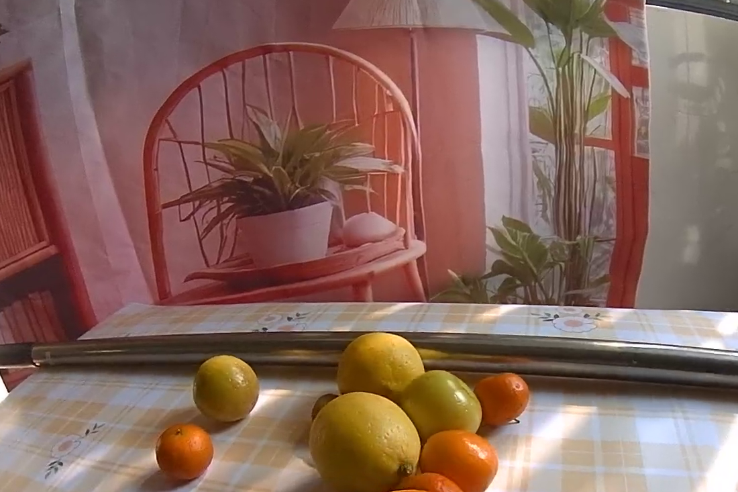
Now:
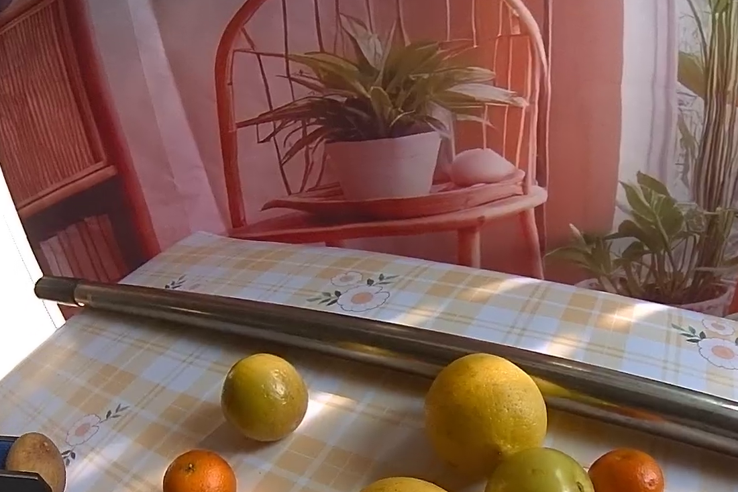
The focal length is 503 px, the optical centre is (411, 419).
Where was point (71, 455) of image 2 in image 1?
[58, 464]
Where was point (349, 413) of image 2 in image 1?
[290, 398]
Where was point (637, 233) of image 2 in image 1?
[508, 270]
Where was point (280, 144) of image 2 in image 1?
[198, 222]
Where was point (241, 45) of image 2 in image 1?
[165, 134]
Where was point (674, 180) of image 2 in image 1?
[535, 218]
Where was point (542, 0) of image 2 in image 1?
[410, 79]
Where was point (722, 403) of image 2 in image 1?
[568, 341]
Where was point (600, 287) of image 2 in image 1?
hidden
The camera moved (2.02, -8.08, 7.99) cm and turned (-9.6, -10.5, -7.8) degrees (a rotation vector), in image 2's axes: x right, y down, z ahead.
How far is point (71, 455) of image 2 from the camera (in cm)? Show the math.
Same point in image 1: (58, 464)
Lens distortion: too large to triangulate
Depth by eye ≈ 28.4 cm
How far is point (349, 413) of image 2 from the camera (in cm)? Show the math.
Same point in image 1: (290, 398)
Lens distortion: small
Without the rotation = (290, 398) rotated by (9.6, 10.5, 7.8) degrees = (392, 304)
Shift in y = 304 − 413 = -109 px
Pixels from centre = 304 − 419 = -115 px
Depth = (focal length × move down − pixels from centre × move ahead) / shift = (503 × (-8.08) − (-115) × 7.99) / (-109) = (-4064.24 − (-918.85)) / (-109) = -3145.39 / (-109) = 28.9 cm
